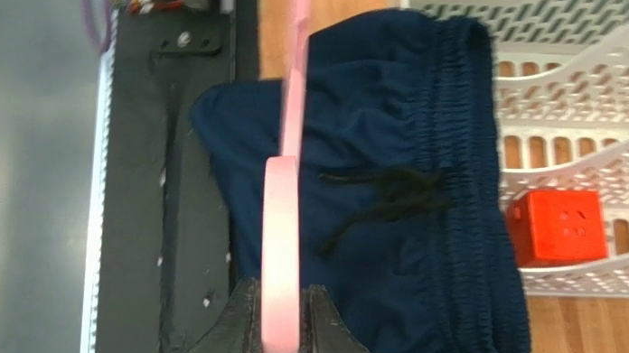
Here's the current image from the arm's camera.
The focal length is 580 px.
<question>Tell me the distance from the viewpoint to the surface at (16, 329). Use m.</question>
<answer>0.484</answer>
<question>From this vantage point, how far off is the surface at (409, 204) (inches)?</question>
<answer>16.8</answer>
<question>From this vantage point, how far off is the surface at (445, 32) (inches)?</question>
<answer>18.6</answer>
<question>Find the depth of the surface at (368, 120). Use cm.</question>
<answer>45.8</answer>
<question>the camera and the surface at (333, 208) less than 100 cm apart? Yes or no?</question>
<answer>yes</answer>
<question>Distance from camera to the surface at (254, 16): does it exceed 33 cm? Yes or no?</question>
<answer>yes</answer>
